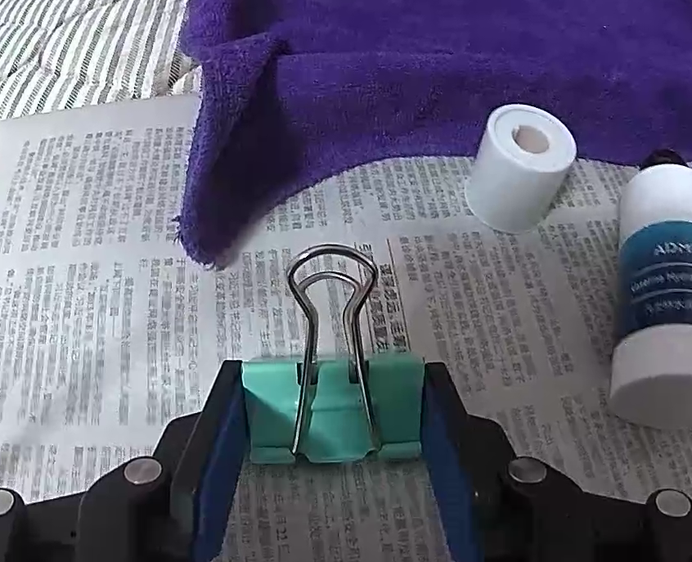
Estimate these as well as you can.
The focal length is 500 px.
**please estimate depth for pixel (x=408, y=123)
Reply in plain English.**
The camera sees pixel (x=408, y=123) at a depth of 0.155 meters.

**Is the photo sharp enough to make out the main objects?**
Yes, the main objects are easy to make out, though the small print is too blurry to read well.

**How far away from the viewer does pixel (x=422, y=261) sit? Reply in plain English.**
The distance from the camera to pixel (x=422, y=261) is 0.150 meters.

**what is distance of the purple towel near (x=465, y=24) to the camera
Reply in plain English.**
The camera's distance to the purple towel near (x=465, y=24) comes out to 0.212 meters.

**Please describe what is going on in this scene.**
A gripper with two dark jaws is holding a binder clip above sheets of printed newspaper. A white roll and a bottle with a printed label are on the newspaper. Behind them are a fuzzy towel and a striped quilted fabric.

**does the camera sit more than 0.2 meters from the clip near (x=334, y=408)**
no

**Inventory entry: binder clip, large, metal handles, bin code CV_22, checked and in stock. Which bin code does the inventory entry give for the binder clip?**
The inventory entry gives the bin code CV_22.

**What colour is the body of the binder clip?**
Teal green

